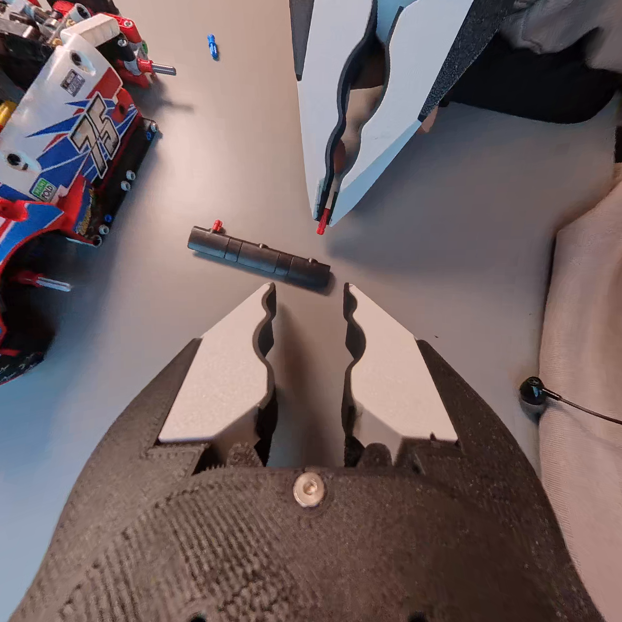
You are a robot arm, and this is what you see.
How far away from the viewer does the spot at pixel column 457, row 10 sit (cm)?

10.3 centimeters.

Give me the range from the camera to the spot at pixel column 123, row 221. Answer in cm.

16.6 centimeters.

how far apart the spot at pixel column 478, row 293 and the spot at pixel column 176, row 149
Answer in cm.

22.6 centimeters.

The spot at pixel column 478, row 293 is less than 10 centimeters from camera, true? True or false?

False.

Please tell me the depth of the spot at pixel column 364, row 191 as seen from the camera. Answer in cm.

14.3 centimeters.

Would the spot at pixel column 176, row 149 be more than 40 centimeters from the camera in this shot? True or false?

False.

